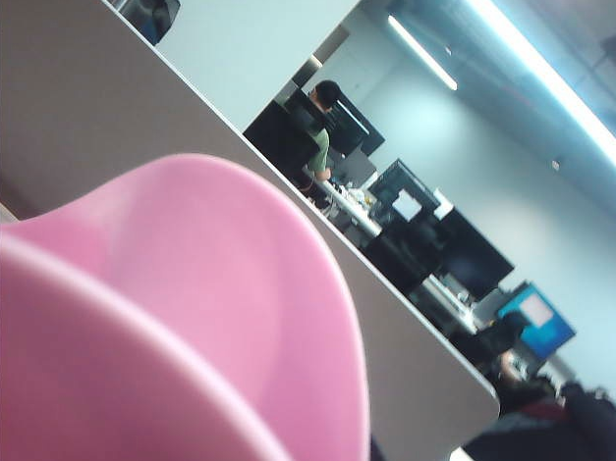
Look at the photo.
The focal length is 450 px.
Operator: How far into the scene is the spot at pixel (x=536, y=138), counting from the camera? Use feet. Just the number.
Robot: 15.5
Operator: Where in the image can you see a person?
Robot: (x=319, y=133)
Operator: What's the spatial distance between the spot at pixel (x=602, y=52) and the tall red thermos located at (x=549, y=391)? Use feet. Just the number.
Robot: can't see any tall red thermos
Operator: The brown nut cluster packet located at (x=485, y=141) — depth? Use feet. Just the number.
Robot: not in frame
